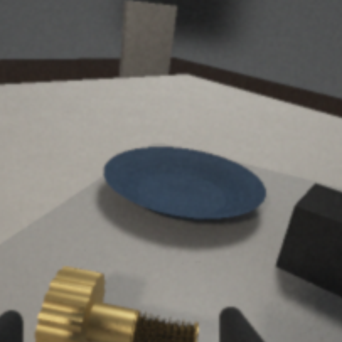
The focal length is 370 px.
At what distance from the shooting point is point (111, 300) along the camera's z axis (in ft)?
0.747

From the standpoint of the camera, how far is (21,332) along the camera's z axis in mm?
116

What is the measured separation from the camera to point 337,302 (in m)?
0.257

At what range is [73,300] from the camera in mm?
163

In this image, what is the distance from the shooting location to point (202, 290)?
24.8 centimetres

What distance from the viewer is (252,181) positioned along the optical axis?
14.93 inches

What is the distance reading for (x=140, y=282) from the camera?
247 mm

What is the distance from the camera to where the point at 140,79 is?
0.907 meters
